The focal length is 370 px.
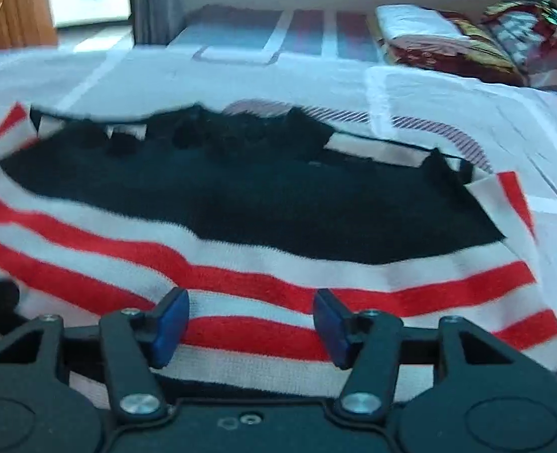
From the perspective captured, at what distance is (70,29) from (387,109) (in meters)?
3.645

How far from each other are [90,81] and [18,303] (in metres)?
0.329

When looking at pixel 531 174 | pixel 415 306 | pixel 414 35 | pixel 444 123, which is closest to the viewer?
pixel 415 306

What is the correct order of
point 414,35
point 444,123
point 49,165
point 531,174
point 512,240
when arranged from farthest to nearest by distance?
1. point 414,35
2. point 444,123
3. point 531,174
4. point 49,165
5. point 512,240

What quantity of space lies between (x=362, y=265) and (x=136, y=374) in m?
0.163

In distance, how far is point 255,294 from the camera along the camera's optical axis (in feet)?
0.610

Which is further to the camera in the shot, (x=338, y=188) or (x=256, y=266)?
(x=338, y=188)

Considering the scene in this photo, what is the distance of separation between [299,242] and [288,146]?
0.101 m

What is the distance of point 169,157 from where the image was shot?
0.274 metres

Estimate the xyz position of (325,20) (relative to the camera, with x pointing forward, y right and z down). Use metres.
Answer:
(1.523, 0.227, -0.941)

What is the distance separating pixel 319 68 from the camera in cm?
42.3

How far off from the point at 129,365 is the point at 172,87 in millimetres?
363

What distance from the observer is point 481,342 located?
8.0cm

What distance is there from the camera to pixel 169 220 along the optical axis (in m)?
0.216

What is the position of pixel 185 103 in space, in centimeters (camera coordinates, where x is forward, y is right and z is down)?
(34.9, -9.1, -12.2)

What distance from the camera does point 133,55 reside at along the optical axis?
0.436 m

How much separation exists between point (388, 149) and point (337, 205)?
0.083m

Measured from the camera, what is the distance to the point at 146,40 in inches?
63.87

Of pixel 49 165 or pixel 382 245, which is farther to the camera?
pixel 49 165

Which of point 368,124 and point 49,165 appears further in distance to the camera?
point 368,124

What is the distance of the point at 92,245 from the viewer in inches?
7.64

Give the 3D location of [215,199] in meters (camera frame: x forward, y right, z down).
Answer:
(0.235, -0.040, -0.017)

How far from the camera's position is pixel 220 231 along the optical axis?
0.216 metres
